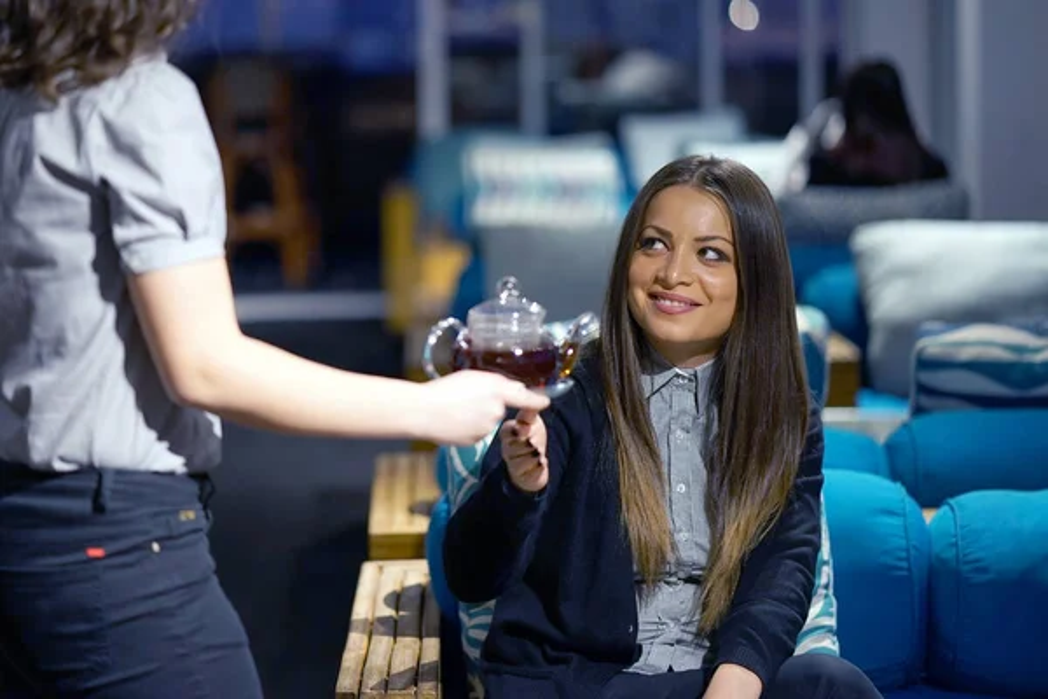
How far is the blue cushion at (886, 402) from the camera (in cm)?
467.6
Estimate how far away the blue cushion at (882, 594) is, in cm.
246.5
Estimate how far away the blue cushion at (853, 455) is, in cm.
293.2
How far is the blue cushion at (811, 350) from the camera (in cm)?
304.1
